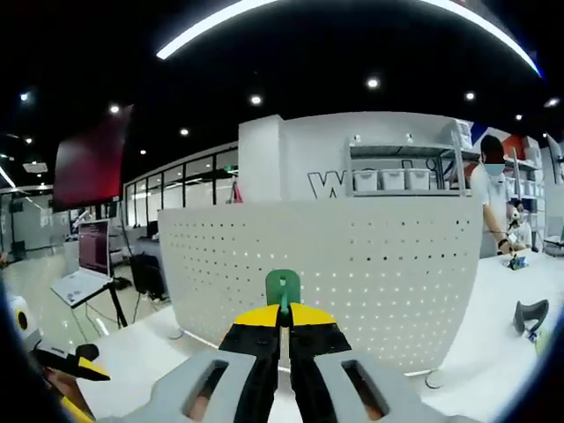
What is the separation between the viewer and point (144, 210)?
4548 millimetres

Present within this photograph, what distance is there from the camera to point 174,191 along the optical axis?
14.074ft

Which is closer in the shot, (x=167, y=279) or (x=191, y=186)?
(x=167, y=279)

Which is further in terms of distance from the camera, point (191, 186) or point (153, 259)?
point (191, 186)

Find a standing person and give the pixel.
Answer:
(495, 199)

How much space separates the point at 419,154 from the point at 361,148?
937 mm

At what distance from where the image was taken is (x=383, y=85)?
6.407 ft

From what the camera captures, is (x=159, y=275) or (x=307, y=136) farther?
(x=307, y=136)

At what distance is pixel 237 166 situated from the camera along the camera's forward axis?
3.54 metres

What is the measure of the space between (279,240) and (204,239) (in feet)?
0.55

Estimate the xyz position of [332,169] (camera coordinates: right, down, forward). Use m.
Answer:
(0.685, -0.696, 2.564)

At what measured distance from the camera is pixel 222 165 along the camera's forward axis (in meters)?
3.71

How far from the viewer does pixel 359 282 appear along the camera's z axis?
0.850 feet

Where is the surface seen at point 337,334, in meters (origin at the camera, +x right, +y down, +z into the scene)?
(0.024, 0.055, 0.072)

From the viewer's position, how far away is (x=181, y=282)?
404mm

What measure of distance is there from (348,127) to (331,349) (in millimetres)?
2923

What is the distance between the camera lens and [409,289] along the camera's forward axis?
0.755 ft

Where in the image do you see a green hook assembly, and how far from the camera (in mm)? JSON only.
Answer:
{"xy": [282, 287], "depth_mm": 124}

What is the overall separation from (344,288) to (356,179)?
1951 mm
